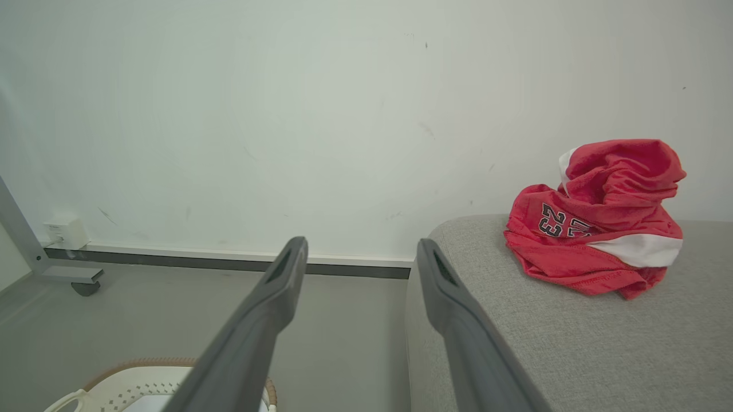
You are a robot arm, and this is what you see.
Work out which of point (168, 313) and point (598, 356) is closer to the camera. point (598, 356)
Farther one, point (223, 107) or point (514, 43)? point (223, 107)
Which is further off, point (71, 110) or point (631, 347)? point (71, 110)
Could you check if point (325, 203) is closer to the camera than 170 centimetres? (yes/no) yes
